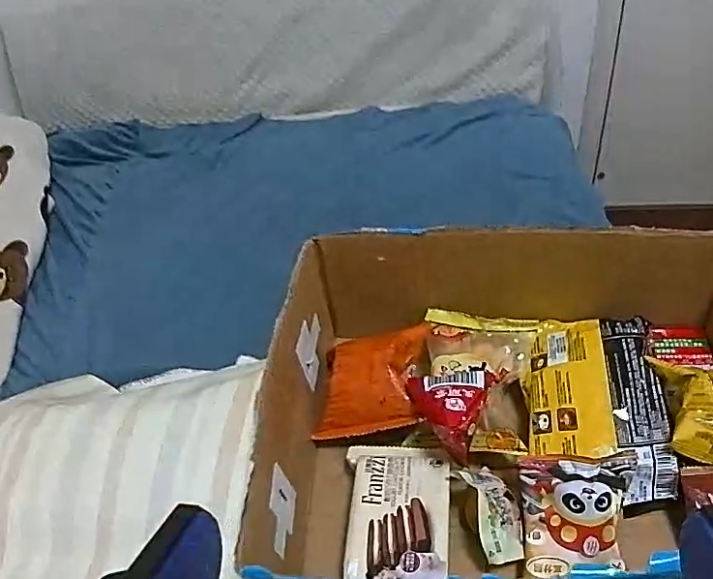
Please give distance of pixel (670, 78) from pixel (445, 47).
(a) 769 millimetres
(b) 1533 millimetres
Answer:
(a)
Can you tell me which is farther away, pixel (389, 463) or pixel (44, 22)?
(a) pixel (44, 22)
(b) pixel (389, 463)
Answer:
(a)
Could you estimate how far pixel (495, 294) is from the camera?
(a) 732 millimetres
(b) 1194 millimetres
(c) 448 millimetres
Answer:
(c)
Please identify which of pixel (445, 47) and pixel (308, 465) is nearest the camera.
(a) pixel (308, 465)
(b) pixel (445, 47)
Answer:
(a)
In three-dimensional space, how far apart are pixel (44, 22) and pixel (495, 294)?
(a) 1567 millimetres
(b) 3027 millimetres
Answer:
(a)
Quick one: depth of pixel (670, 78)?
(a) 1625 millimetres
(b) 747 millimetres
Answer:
(a)
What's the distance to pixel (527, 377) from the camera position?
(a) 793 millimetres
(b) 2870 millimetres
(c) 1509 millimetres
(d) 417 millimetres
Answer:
(d)
